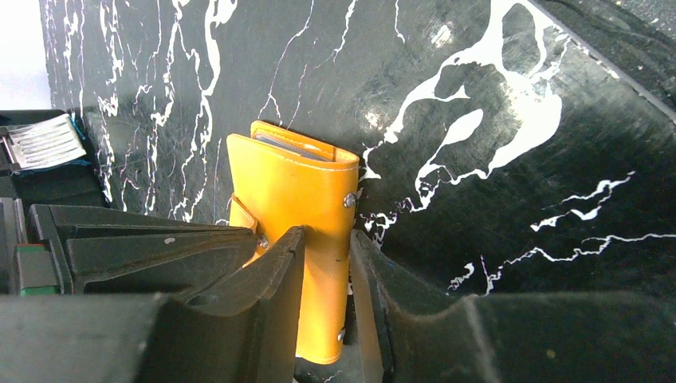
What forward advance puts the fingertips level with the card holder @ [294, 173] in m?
0.017

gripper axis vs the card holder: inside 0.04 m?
Yes.

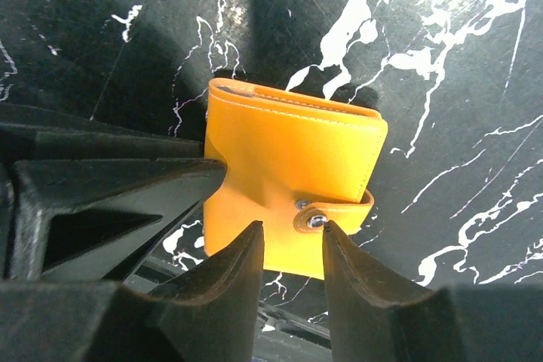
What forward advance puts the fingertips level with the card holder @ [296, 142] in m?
0.022

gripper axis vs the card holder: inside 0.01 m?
No.

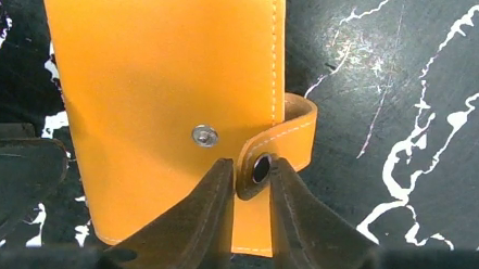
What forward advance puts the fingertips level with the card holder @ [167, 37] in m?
0.024

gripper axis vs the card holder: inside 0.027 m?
No.

